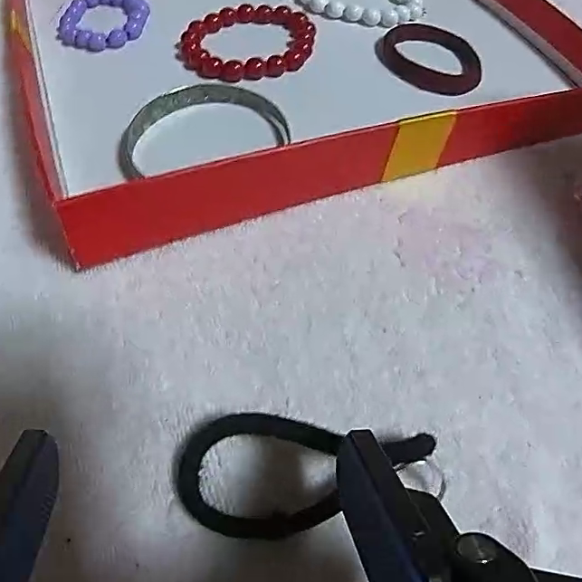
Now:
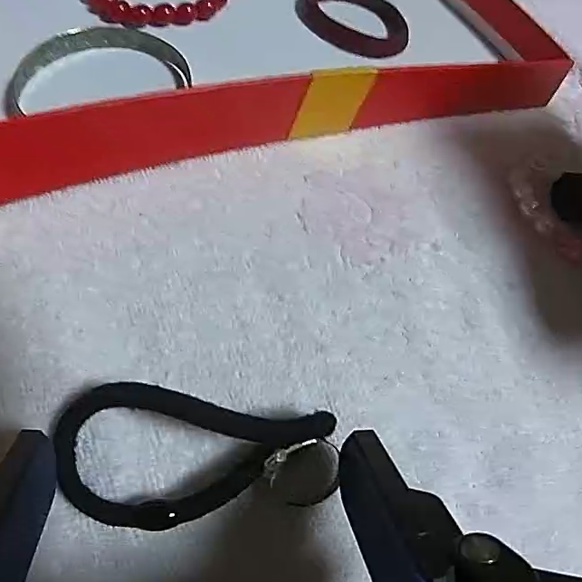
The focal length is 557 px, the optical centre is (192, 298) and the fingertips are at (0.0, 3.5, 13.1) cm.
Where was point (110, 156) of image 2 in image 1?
[224, 208]
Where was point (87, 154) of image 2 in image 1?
[203, 207]
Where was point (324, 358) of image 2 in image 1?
[425, 383]
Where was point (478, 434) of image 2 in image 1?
[561, 445]
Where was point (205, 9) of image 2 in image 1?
[293, 60]
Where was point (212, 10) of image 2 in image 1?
[299, 60]
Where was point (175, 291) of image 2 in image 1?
[290, 327]
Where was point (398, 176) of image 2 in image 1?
[482, 209]
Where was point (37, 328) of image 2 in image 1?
[168, 366]
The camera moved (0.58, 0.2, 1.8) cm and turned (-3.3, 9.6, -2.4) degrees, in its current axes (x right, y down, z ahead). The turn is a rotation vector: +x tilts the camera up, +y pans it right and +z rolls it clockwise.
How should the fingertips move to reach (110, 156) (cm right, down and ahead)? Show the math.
Match in image 1: (224, 208)
Lens distortion: too large to triangulate
Depth by eye ≈ 15.9 cm
Right of the camera ≈ -2.4 cm
Down from the camera ≈ -4.2 cm
Offset = (right, down, depth) - fingertips = (-2.4, -4.2, 15.9) - (0.0, 3.5, 13.1) = (-2.4, -7.7, 2.8) cm
Would closing now pinch that exact spot? no
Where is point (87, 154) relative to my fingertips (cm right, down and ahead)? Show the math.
Match in image 1: (203, 207)
Lens distortion: too large to triangulate
Depth by eye ≈ 15.4 cm
Right of the camera ≈ -3.0 cm
Down from the camera ≈ -4.1 cm
Offset = (right, down, depth) - fingertips = (-3.0, -4.1, 15.4) - (0.0, 3.5, 13.1) = (-3.0, -7.6, 2.3) cm
Would closing now pinch that exact spot? no
